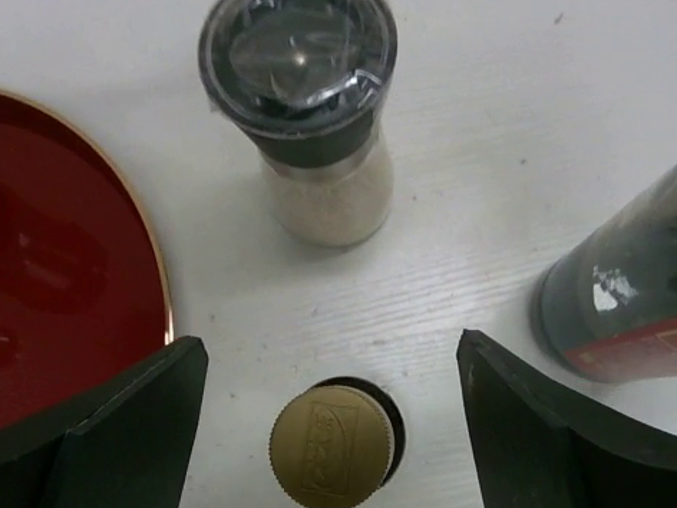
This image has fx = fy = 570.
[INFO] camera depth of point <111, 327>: 0.29 m.
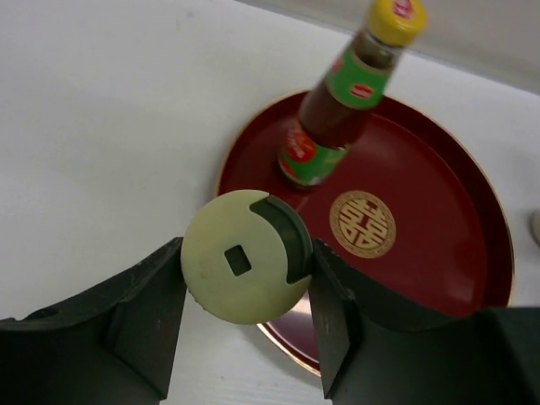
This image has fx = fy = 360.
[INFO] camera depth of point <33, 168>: 0.31 m.
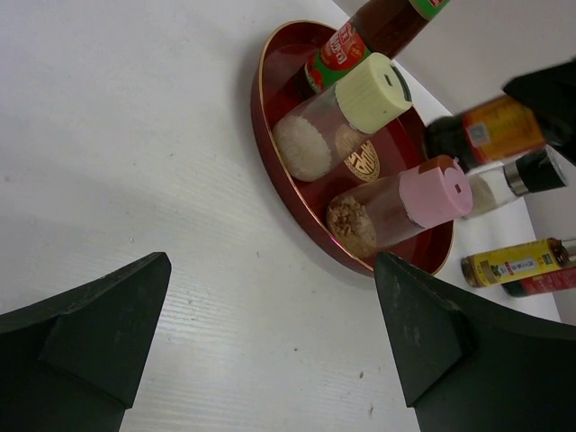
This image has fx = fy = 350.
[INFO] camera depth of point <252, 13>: 0.36 m.
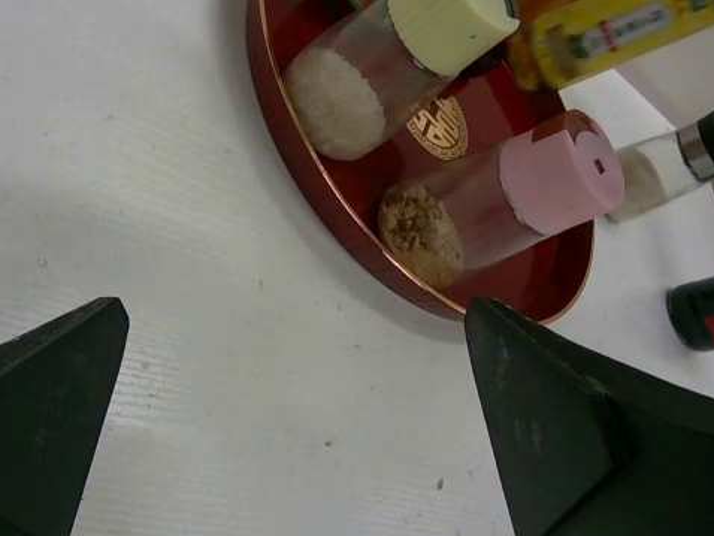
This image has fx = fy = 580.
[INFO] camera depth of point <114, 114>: 0.23 m.
